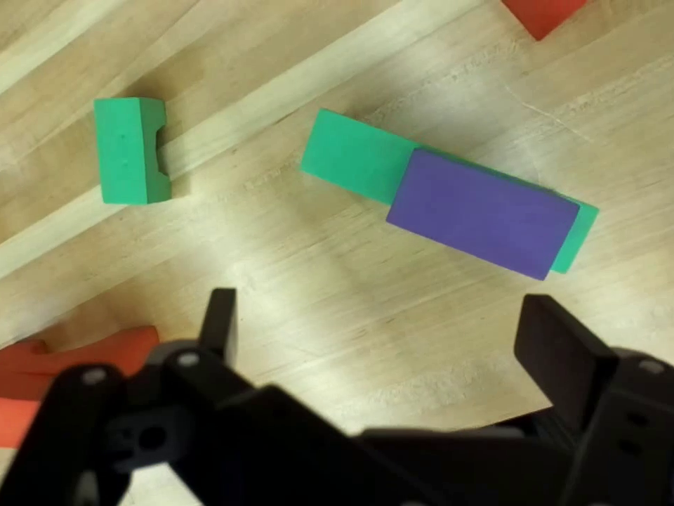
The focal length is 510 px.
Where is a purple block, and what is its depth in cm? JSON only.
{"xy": [498, 218], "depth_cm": 23.6}
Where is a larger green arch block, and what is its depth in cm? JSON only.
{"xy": [130, 118], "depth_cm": 36.0}
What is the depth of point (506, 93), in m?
0.329
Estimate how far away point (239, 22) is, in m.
0.365
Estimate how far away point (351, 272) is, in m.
0.377
